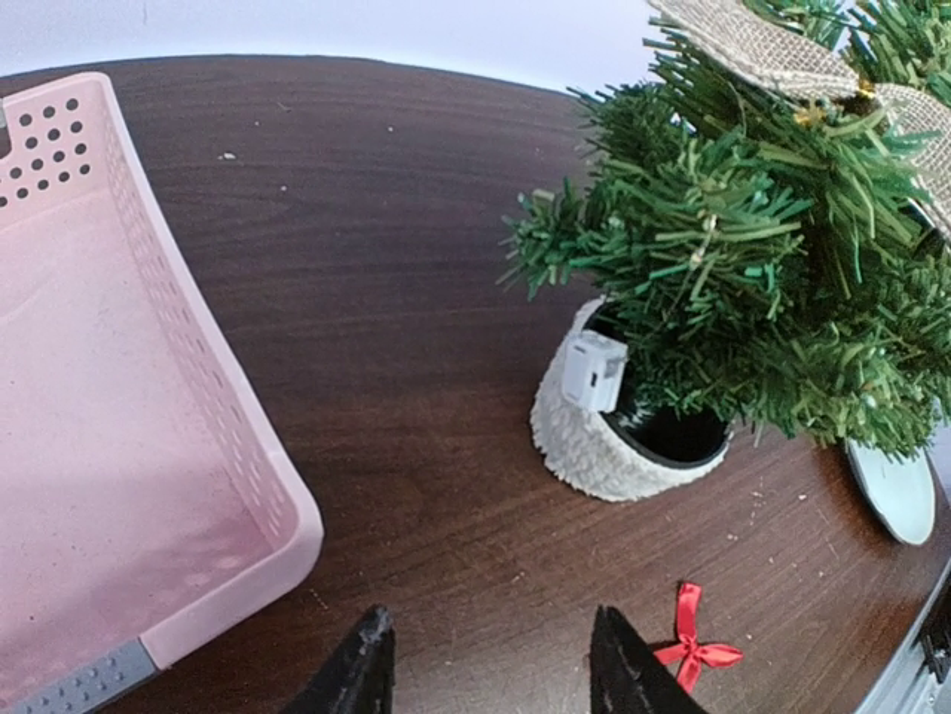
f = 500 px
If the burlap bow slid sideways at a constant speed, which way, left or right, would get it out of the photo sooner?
right
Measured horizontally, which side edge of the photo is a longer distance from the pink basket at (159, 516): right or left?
right
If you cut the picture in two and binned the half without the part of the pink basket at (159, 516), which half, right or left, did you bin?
right
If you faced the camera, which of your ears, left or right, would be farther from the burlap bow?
right
